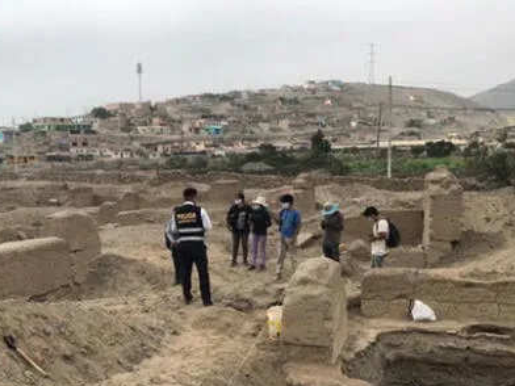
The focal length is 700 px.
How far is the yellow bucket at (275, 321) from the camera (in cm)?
768.2
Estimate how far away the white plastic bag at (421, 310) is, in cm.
888.3
